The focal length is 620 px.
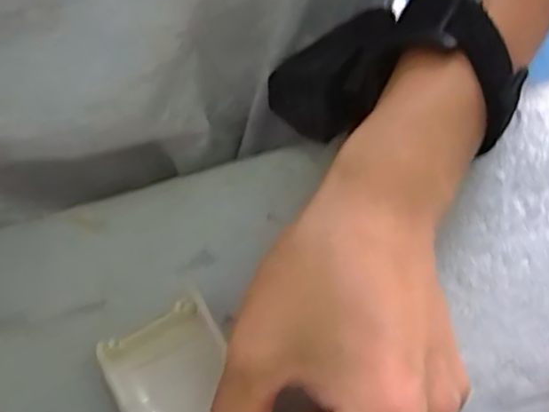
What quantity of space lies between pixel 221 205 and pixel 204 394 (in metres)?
0.079

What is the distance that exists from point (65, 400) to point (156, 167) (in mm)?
110

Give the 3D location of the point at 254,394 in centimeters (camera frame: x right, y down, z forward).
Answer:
(-0.6, 6.0, 19.8)

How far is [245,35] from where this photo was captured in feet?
0.875

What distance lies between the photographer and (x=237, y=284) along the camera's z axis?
0.874 ft

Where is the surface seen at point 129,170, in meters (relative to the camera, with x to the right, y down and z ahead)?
(-0.063, -0.014, 0.316)

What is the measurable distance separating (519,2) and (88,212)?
20.0cm

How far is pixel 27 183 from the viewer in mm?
316

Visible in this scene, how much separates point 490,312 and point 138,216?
0.154m

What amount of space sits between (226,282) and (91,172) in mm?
90

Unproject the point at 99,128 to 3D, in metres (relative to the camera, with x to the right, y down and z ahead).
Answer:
(-0.060, -0.026, 0.257)

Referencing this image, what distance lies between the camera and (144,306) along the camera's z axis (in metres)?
0.269

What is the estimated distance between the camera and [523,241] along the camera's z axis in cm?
24.9

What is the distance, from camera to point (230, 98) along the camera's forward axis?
0.965 feet

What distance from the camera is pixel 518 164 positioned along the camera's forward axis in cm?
26.2

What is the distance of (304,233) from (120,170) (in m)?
0.138

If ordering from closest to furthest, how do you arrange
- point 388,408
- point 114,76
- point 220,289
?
point 388,408
point 114,76
point 220,289

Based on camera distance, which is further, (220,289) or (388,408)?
(220,289)

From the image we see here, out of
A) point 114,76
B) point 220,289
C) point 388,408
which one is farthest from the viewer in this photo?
point 220,289

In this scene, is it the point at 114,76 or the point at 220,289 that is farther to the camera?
the point at 220,289

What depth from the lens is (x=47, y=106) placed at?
0.253 meters

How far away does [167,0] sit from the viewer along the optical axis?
223mm
